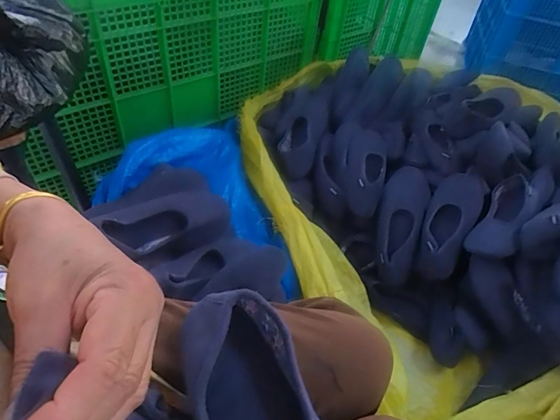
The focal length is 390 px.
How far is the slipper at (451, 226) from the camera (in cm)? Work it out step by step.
Edge pixels: (471, 173), (422, 276)
Real size across the view ≈ 25.7 cm
Apparent size = √((471 − 422)² + (276 − 173)²) = 114 px
Distance = focal length × real size ÷ apparent size = 390 × 25.7 ÷ 114 = 87.9 cm
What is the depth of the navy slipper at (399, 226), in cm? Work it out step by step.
Edge pixels: (417, 168), (385, 285)
Real size across the view ≈ 28.1 cm
Apparent size = √((417 − 385)² + (285 − 168)²) = 121 px
Distance = focal length × real size ÷ apparent size = 390 × 28.1 ÷ 121 = 90.6 cm
